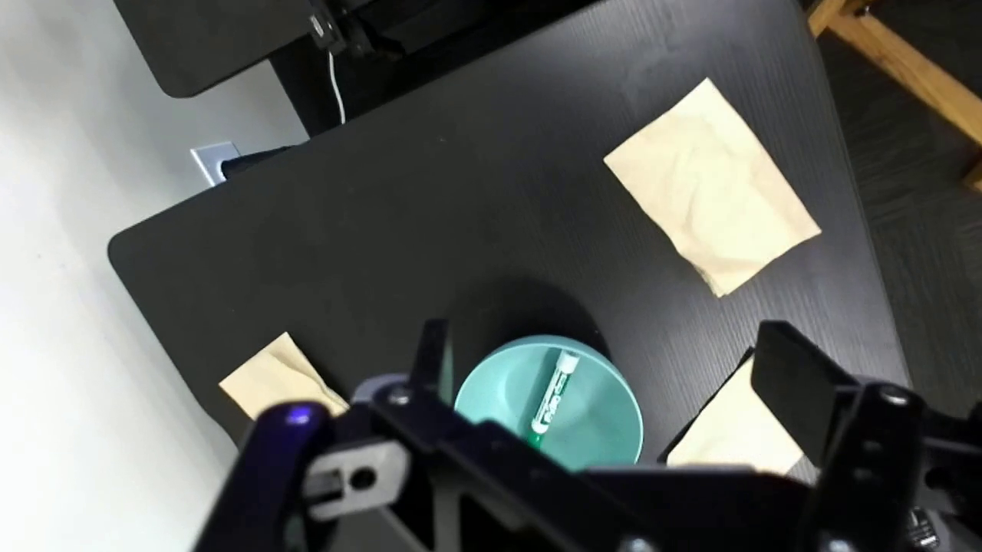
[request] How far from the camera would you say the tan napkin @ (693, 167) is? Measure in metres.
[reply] 0.500 metres
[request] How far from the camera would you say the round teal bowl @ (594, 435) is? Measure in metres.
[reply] 0.565 metres
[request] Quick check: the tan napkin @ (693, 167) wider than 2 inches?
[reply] yes
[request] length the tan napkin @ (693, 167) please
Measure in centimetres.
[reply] 16.7 centimetres
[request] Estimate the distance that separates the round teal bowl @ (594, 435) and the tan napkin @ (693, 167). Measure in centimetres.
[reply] 27.6 centimetres
